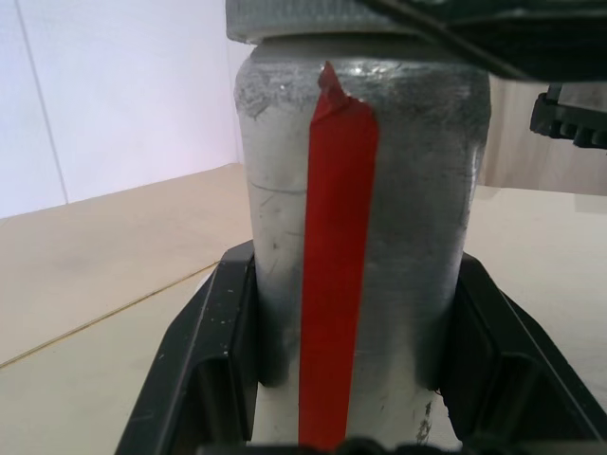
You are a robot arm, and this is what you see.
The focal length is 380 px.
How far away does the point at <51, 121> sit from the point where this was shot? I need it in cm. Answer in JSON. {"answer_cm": 56.9}
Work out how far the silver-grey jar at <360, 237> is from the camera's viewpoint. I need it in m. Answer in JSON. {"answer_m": 0.059}
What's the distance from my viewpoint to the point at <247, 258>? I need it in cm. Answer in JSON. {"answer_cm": 7.8}
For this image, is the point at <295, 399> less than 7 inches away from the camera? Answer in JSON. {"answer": true}
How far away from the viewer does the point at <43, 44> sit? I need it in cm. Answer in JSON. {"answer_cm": 54.4}
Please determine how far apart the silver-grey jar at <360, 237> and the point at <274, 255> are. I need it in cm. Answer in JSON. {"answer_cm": 1.6}
